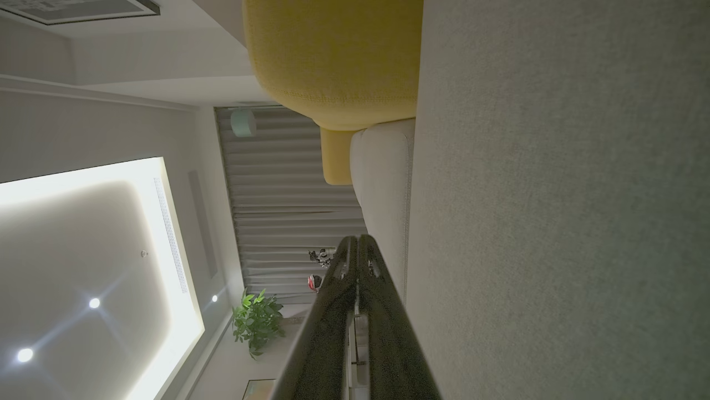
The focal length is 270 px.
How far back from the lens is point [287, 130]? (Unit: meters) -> About 3.650 m
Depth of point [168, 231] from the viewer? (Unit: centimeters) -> About 304.8 cm
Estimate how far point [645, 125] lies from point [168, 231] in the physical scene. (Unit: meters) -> About 3.693 m
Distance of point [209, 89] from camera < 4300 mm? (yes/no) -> Yes
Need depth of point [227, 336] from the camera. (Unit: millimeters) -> About 3830 mm
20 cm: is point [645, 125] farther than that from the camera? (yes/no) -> No
